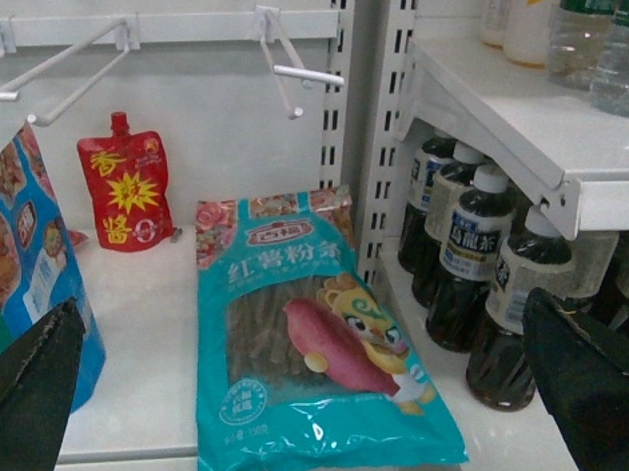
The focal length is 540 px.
I'm wondering whether the red pouch is less wide than 0.05 m. Answer yes or no.
no
how far apart the teal snack bag seen at (311, 378) and the red pouch seen at (124, 164)
0.331 m
Which object lies further away from the lens, the red pouch or the teal snack bag seen at (311, 378)?
the red pouch
